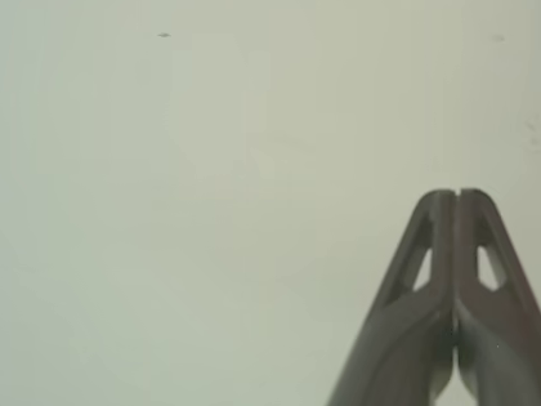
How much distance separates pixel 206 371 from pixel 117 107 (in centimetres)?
34.9

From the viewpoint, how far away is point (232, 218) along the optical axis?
28.90 inches

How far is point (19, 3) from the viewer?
641mm

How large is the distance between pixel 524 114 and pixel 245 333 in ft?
1.394

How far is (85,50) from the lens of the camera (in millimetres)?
659

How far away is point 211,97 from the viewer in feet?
2.194

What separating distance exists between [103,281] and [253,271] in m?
0.159

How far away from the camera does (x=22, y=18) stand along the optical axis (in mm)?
648

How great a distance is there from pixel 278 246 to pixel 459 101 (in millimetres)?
263

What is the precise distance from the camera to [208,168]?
70.7 cm

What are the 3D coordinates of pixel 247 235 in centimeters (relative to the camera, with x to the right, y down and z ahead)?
(-2.1, 3.5, 74.2)

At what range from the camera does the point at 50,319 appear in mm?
815

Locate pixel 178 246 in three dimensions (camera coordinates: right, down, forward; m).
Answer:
(-0.093, 0.048, 0.759)

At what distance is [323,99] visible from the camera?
0.655m

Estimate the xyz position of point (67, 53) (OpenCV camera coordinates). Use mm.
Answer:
(-176, -138, 661)

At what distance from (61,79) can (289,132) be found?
0.210 metres

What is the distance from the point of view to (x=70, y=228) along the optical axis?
0.755m
